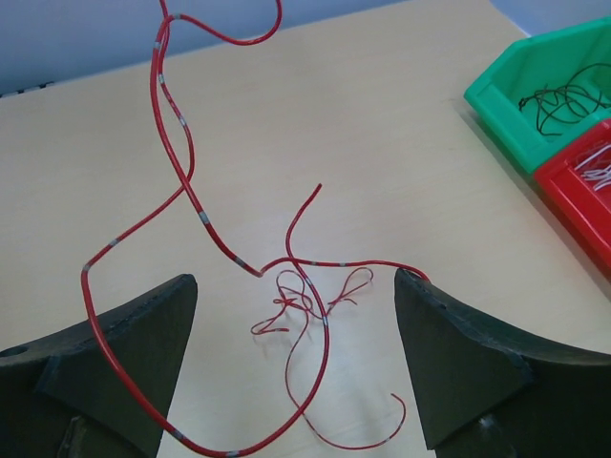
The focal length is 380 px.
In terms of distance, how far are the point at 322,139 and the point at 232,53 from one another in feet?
0.68

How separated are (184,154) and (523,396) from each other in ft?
1.37

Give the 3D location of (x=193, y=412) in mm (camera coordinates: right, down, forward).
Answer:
(-86, 138, 284)

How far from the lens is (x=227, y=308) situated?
0.33 meters

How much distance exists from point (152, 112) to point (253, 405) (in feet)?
1.20

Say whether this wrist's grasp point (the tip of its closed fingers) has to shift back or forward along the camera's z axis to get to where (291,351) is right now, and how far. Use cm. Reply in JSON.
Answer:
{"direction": "forward", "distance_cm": 15.5}

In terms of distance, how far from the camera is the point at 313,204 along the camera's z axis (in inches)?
14.86

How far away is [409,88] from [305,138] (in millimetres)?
148

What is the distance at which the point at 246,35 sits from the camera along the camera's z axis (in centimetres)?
57.7

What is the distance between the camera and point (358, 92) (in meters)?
0.46

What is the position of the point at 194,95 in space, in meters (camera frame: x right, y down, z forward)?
(-0.143, -0.172, 0.475)

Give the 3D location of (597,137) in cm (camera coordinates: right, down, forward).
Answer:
(24.3, -7.9, 31.2)

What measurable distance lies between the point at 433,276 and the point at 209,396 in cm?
21.0

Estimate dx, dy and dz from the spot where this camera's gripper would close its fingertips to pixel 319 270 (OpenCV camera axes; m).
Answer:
(0.016, 0.016, 0.191)

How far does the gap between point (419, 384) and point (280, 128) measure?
1.198 ft

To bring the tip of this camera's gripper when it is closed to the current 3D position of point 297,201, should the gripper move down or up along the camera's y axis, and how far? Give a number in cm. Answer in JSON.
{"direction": "up", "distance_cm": 4.9}

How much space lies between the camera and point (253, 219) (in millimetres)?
372

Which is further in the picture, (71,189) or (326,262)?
(71,189)

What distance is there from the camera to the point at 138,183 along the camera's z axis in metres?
0.41

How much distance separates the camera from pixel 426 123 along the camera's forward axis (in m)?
0.43

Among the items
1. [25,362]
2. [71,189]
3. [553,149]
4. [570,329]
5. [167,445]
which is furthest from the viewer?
[71,189]

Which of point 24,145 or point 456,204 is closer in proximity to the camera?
point 456,204

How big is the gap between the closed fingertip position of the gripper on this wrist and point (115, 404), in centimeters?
7.7

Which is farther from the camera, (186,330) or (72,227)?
(72,227)

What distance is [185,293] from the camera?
136 mm

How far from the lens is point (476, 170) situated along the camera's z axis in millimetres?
388

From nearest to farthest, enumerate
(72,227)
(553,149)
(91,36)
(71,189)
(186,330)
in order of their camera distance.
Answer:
1. (186,330)
2. (553,149)
3. (72,227)
4. (71,189)
5. (91,36)
